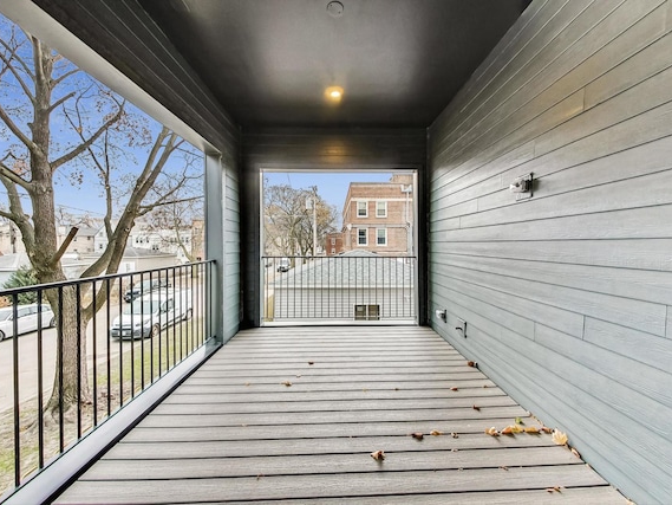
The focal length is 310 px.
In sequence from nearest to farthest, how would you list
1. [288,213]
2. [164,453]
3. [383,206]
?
[164,453], [288,213], [383,206]

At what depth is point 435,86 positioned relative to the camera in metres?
3.07

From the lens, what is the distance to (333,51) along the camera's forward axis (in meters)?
2.50

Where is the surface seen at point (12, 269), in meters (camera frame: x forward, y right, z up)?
(2.63, -2.62, -0.13)

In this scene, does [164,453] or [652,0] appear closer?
[652,0]

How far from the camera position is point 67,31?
153 cm

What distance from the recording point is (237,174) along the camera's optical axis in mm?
4002

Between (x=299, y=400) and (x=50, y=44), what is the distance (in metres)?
2.48

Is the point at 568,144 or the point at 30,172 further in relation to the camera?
the point at 30,172

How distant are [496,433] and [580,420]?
0.43 m

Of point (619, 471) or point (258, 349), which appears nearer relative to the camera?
point (619, 471)

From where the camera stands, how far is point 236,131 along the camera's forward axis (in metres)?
3.99

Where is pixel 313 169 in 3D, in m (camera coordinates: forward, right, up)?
(4.09, -0.28, 1.07)

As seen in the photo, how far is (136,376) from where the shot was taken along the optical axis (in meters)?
4.32

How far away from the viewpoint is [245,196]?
4142mm

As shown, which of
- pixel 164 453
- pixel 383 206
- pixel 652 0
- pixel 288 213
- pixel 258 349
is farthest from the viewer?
pixel 383 206

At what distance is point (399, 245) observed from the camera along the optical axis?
29.3 feet

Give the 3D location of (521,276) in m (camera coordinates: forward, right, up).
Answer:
(2.14, 1.28, -0.16)

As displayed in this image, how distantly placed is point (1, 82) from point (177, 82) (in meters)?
2.19

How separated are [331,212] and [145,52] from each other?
4986 millimetres

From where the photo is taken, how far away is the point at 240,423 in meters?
1.95

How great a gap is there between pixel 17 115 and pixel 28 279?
1.81 meters

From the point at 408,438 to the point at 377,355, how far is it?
1.33 m
